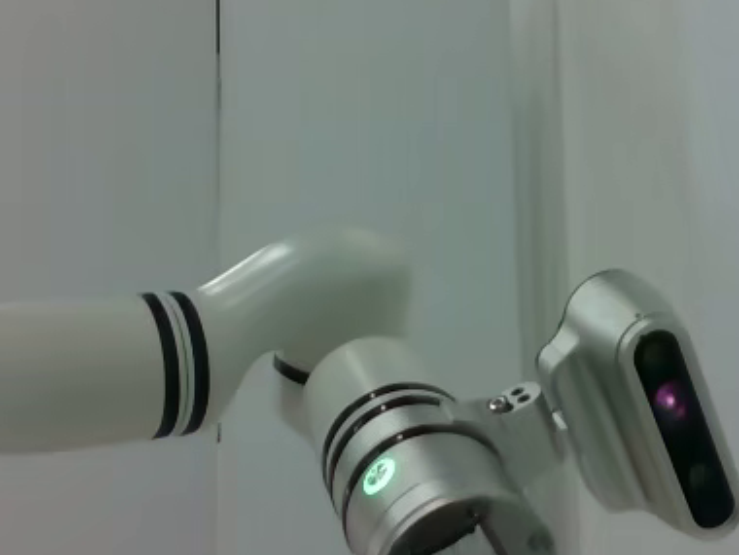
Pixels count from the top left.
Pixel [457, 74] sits 5 ft from the camera.
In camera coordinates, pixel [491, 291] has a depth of 5 ft.
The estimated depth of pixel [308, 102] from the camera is 5 ft.
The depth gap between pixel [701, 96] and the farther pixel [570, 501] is 1 ft.
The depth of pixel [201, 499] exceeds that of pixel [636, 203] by 1 ft.
